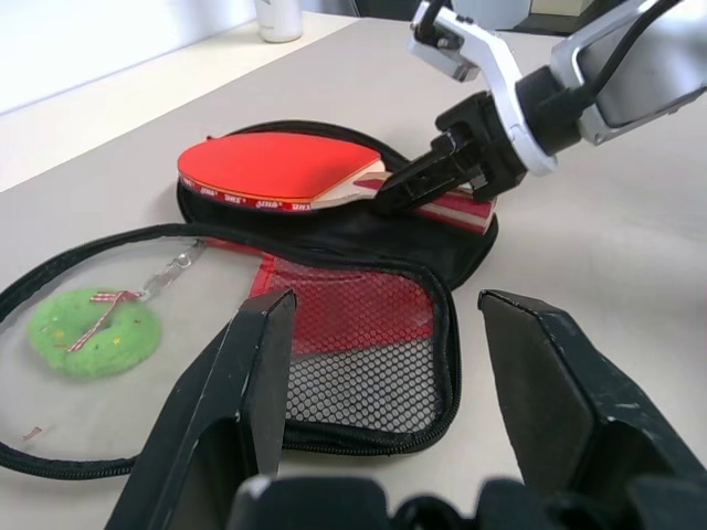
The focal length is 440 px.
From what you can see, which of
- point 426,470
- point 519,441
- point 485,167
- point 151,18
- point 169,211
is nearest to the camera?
point 519,441

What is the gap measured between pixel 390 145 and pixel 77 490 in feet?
1.125

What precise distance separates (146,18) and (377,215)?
56.3 cm

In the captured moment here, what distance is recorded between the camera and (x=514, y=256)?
29.4 centimetres

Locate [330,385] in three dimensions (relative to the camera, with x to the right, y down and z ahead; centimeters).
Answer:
(-1.2, 6.1, 22.5)

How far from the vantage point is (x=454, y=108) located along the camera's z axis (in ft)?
0.827

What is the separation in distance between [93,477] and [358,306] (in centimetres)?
15.6

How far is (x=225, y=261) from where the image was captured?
30.5 cm

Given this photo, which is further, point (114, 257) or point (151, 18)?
point (151, 18)

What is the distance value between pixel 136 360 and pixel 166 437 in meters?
0.208

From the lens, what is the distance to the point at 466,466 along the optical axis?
7.68 inches

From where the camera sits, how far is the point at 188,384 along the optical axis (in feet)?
0.221

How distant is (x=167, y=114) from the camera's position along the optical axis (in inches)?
20.00

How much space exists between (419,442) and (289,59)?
0.597 metres

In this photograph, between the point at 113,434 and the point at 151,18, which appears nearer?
the point at 113,434

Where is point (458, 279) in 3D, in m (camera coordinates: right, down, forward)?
(0.067, 0.008, 0.276)

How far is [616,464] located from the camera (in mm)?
63

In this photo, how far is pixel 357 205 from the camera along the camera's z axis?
327mm

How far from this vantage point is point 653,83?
201mm

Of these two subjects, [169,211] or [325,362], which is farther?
[169,211]

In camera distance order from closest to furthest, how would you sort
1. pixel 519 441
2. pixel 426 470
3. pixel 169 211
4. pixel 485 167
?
pixel 519 441
pixel 426 470
pixel 485 167
pixel 169 211

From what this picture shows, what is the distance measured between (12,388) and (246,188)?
0.181 m

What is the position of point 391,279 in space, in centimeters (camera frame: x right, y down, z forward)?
(2.4, 0.8, 27.2)
